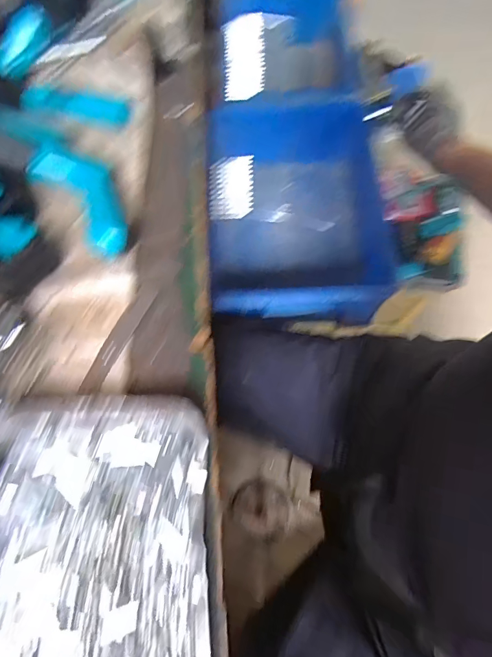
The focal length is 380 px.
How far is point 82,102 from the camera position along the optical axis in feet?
1.49

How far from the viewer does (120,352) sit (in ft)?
1.20

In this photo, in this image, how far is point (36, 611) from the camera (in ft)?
0.93

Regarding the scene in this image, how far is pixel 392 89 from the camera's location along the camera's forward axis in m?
0.81

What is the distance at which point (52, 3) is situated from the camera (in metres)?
0.52

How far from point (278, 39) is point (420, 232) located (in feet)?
1.86

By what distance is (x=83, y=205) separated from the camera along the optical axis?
1.320 ft

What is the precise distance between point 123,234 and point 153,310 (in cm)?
8.8

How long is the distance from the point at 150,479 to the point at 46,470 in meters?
0.09

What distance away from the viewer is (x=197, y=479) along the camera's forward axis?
0.31m

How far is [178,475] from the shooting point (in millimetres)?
310

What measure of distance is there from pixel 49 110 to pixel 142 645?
0.54m

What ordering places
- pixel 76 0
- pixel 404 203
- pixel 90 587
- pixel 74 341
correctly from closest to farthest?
pixel 90 587 → pixel 74 341 → pixel 76 0 → pixel 404 203

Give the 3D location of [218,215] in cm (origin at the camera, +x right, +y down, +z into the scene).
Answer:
(-5.6, -23.2, 78.3)

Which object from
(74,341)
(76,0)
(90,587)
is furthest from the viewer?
(76,0)

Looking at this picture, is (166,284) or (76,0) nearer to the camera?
(166,284)

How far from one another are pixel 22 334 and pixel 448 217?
70.2cm

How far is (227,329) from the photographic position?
625mm

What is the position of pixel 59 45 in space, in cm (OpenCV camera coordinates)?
(-23.5, -35.7, 48.1)

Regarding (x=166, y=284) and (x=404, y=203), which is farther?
(x=404, y=203)

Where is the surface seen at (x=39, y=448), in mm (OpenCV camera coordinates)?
(-171, 100, 316)

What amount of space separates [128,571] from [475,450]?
279mm
